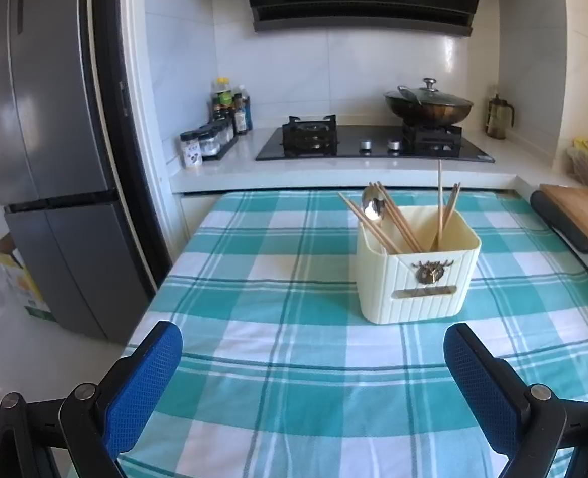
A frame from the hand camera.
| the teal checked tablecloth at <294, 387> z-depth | 35 centimeters |
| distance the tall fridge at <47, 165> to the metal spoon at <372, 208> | 107 centimeters |
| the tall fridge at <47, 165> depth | 81 centimeters |
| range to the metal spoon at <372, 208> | 45 centimeters |
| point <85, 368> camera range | 116 centimeters |
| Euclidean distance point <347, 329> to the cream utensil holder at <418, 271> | 13 centimeters |
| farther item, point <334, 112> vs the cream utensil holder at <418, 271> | point <334, 112> |
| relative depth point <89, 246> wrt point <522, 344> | 62 centimeters |
